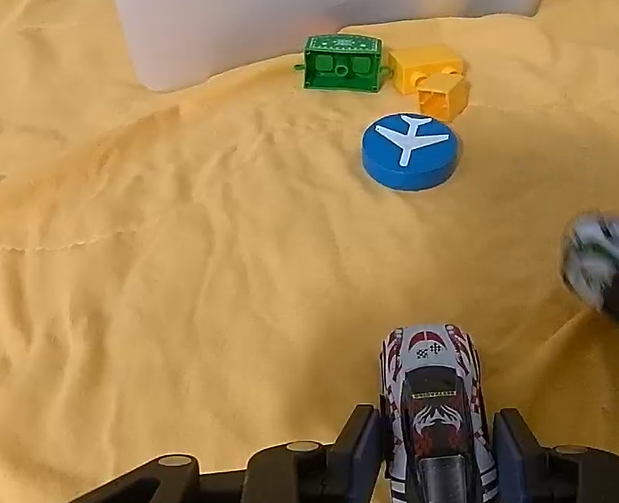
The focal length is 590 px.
Input: Estimate how far point 280,270 lies from point 472,127 in the physical scene.
Output: Roughly 10.7 cm
Input: How far do you reckon point 136,2 is from point 142,254?
Output: Roughly 12.3 cm
Input: How far into the scene is point 280,270, counting from the camera?
Output: Roughly 20.1 cm
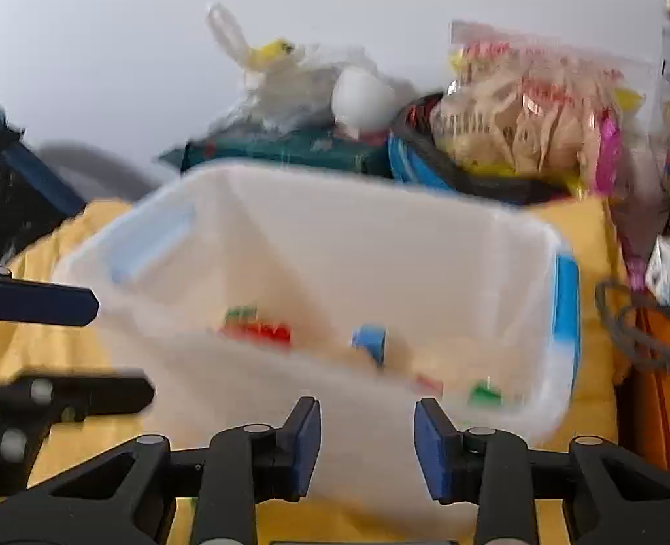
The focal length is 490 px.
Input: Estimate how far point 58,419 lies from point 316,239 in the physical scene.
Output: Roughly 24.0 cm
Input: How far do you reckon point 487,381 is from point 548,129?
Output: Roughly 27.5 cm
Input: How far into the scene is point 58,419, counting from the camera?
Output: Roughly 13.7 cm
